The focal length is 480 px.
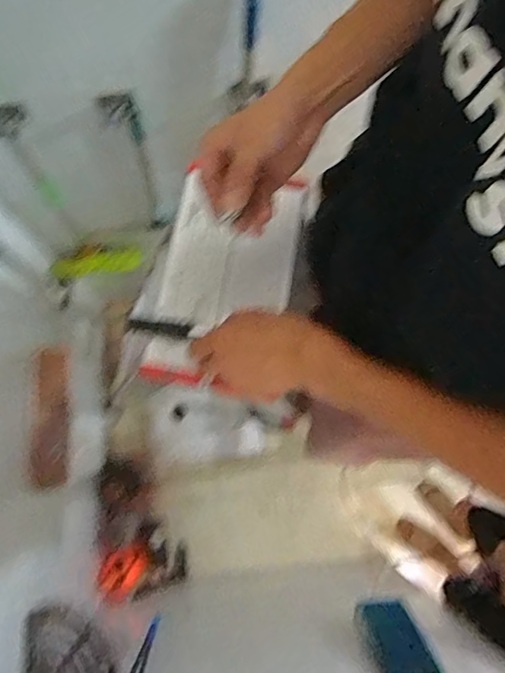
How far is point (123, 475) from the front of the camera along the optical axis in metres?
1.933

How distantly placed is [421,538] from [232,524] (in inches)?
27.15

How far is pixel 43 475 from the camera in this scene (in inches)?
50.20

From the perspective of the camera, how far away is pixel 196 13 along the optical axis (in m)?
0.657

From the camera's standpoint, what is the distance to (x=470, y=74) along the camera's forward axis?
289 millimetres

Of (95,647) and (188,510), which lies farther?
(188,510)

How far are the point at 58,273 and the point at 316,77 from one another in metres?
1.205

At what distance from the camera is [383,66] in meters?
0.404

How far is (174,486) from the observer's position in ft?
6.489

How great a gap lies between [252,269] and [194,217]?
0.099 m

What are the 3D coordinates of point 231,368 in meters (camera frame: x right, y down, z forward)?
(-0.022, 0.028, 0.474)

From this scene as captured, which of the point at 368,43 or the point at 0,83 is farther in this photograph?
the point at 0,83

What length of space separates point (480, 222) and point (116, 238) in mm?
1218

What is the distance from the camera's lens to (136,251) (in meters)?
1.406

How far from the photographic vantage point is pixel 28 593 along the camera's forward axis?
5.341 ft

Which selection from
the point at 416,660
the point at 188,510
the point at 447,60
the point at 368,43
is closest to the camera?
the point at 447,60

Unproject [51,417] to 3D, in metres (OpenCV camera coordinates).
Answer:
(-0.545, 0.212, 1.286)

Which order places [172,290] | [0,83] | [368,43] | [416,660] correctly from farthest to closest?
1. [416,660]
2. [0,83]
3. [172,290]
4. [368,43]

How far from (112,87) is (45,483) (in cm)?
100.4

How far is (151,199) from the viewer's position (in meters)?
1.162

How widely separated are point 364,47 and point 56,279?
125.1cm

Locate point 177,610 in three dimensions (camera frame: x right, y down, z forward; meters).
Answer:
(-0.274, 0.939, 1.799)
